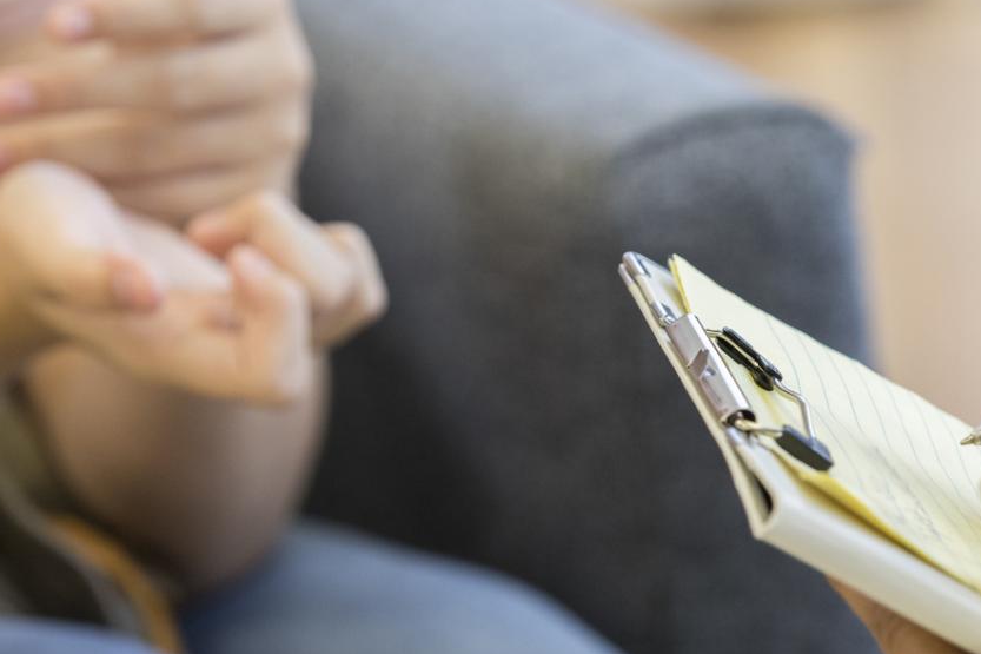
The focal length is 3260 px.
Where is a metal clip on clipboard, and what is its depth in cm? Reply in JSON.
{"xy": [716, 370], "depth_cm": 86.4}
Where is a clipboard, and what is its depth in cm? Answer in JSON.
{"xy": [822, 514], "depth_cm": 80.4}
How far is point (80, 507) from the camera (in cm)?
128.8
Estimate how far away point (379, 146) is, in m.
1.392
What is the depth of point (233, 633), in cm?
128.3
